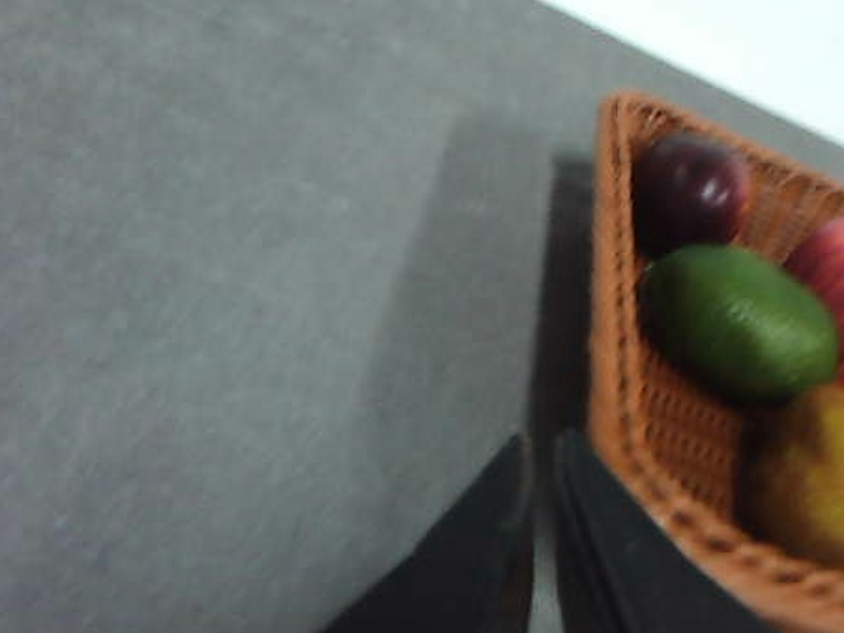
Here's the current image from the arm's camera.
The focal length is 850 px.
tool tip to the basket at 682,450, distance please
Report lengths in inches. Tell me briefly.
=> roughly 8.1 inches
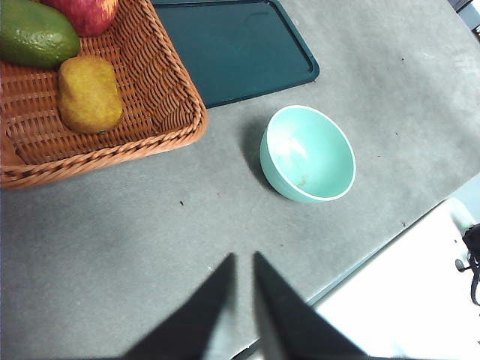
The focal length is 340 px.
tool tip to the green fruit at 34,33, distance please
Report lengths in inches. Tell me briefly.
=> roughly 11.6 inches
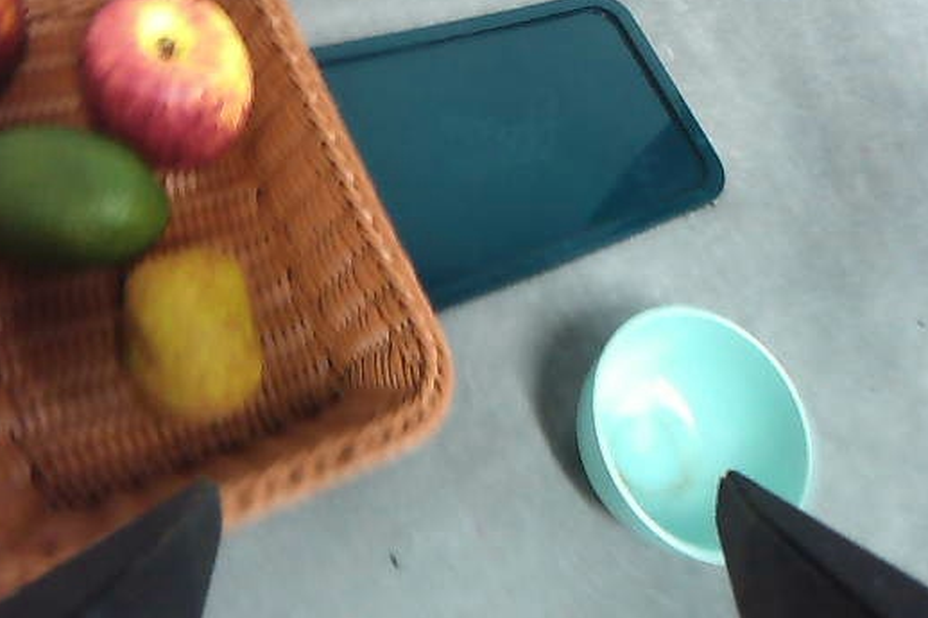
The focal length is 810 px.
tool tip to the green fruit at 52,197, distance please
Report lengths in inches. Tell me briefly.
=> roughly 10.2 inches
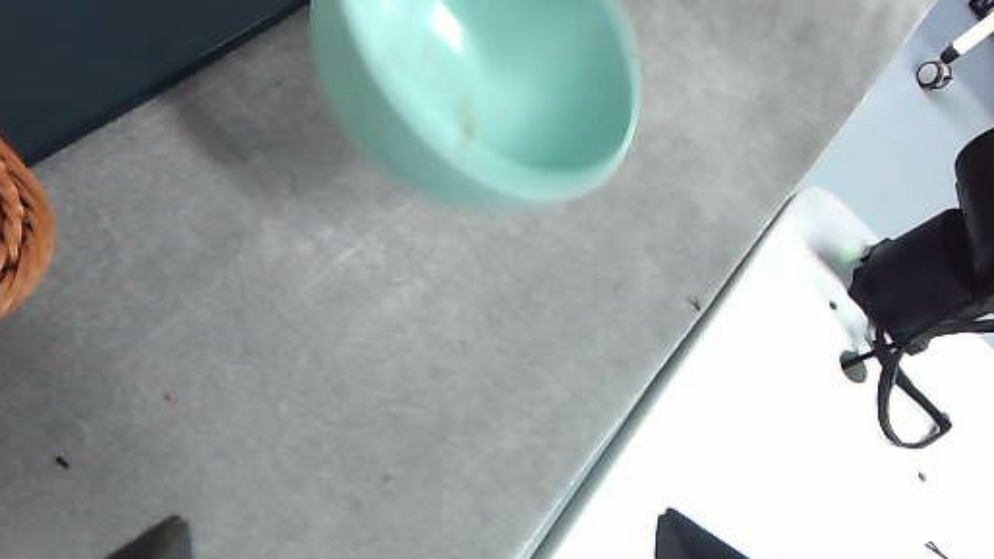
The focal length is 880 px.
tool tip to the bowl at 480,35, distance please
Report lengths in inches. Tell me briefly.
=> roughly 11.7 inches
